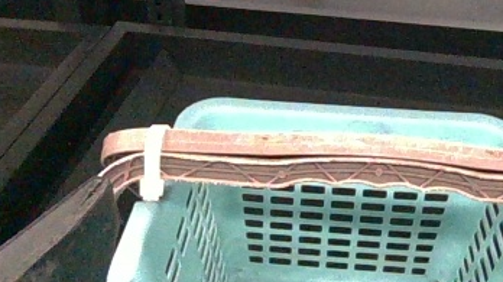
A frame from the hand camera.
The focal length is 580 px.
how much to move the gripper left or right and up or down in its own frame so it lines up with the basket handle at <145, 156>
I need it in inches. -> It's 3.2 in left and 4.1 in down in the gripper's frame.
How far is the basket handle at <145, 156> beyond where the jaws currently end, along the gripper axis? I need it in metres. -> Looks like 0.144 m.
